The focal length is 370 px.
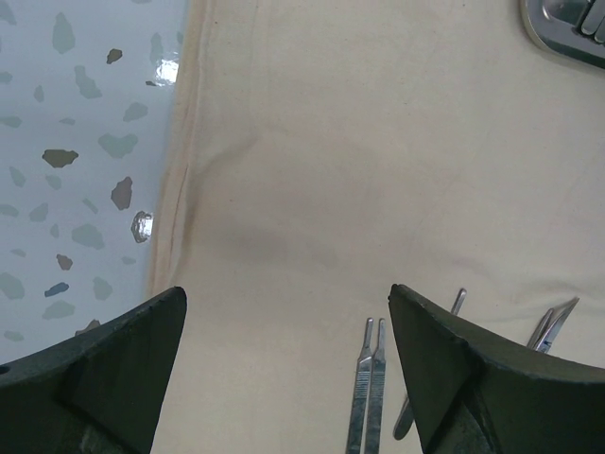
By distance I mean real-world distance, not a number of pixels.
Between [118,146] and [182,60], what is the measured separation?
6.3 cm

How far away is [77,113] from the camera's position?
210 millimetres

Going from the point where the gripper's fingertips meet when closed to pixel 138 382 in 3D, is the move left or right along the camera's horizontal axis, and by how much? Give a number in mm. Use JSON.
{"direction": "left", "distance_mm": 41}

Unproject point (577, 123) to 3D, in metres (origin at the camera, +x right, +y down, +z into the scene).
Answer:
(0.178, -0.071, 0.242)

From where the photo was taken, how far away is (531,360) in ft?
0.24

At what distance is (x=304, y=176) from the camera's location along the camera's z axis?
23.1cm

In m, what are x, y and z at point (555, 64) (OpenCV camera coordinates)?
(0.156, -0.104, 0.230)

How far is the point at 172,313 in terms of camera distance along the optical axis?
0.437 feet

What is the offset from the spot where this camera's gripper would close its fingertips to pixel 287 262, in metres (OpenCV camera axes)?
(-0.006, -0.003, 0.097)

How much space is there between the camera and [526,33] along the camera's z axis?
0.732 ft

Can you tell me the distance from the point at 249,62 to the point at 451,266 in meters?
0.19

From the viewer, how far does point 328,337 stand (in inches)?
10.33

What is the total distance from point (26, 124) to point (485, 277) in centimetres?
30.8

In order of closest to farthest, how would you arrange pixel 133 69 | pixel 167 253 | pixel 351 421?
pixel 133 69, pixel 167 253, pixel 351 421

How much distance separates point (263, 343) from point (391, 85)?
19.0cm

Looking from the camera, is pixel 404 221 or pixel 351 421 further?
pixel 351 421

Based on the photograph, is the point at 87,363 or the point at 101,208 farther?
the point at 101,208

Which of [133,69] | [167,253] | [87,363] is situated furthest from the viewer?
[167,253]

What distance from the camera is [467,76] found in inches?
8.90

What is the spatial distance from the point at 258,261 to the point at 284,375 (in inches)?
3.53

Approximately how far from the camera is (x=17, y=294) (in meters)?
0.23

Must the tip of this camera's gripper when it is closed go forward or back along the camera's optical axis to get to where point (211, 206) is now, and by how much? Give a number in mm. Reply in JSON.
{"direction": "forward", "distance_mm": 82}

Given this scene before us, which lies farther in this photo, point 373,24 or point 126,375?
point 373,24

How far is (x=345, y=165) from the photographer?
232 millimetres

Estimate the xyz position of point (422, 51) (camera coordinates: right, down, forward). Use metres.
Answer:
(0.068, -0.107, 0.220)

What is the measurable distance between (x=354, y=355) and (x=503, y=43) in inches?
8.94

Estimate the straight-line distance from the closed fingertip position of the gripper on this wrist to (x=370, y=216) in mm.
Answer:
111
